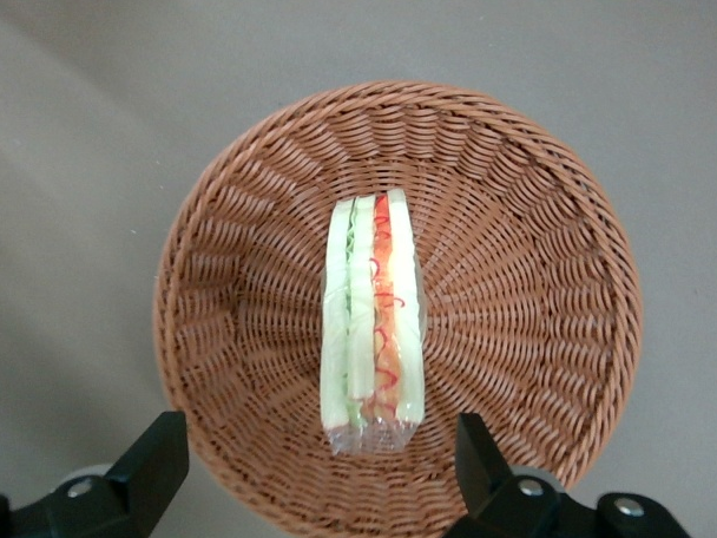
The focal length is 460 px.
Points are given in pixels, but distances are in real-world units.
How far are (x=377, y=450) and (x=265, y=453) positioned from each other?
0.406ft

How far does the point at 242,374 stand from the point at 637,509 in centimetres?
27.3

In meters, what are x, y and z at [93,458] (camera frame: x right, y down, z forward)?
(-0.203, 0.145, 0.347)

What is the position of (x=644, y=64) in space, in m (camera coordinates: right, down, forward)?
(0.194, -0.139, 0.309)

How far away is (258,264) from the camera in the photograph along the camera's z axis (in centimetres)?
32.2

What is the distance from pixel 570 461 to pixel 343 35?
12.30 inches

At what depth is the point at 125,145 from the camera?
1.074ft

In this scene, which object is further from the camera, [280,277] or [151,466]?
[280,277]

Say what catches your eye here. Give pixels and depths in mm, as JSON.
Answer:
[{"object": "basket", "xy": [515, 279], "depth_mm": 309}, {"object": "sandwich", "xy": [373, 323], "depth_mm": 228}]

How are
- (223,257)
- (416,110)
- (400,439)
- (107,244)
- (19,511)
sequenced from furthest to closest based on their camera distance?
(107,244) → (223,257) → (416,110) → (400,439) → (19,511)

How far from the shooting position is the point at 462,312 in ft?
1.028

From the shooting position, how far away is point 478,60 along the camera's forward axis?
31.3cm

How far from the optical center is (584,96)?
0.312 metres

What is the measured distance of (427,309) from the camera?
30.1cm

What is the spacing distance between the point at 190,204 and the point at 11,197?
163 mm

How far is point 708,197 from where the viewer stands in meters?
0.314

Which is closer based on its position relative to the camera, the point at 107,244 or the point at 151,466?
the point at 151,466

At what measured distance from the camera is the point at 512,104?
1.033 ft
